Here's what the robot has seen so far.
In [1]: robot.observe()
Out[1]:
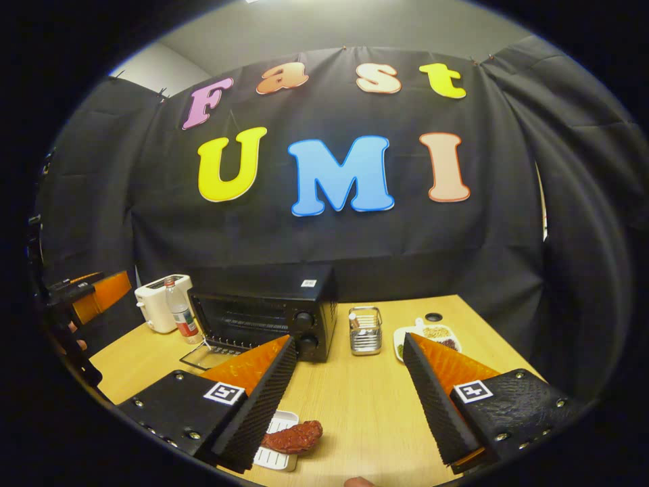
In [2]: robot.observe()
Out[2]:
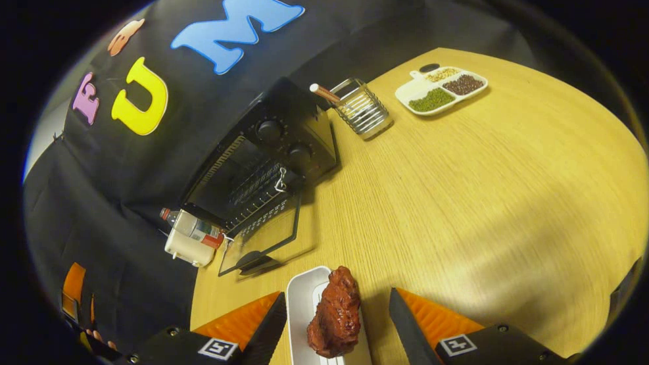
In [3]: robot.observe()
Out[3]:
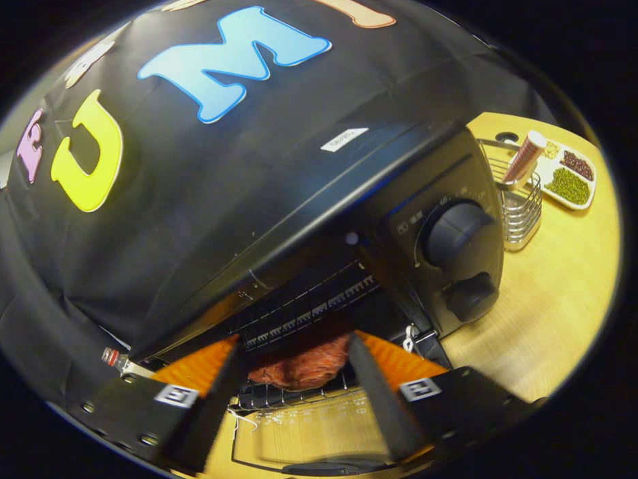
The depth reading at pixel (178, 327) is four inches.
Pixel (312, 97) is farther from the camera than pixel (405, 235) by ten inches.
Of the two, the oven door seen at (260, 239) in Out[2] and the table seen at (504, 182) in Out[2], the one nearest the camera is the table.
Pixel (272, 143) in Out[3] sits fifteen inches from the camera.
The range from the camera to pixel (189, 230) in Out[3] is seventeen inches.
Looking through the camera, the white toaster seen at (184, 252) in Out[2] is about twenty inches away.
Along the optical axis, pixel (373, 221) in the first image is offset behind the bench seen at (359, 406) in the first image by fifteen inches.
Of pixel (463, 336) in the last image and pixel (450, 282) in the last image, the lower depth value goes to pixel (450, 282) in the last image.
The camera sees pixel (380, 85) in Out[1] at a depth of twenty-three inches.
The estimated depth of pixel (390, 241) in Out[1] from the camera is twenty-six inches.
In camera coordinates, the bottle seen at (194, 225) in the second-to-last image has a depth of eighteen inches.
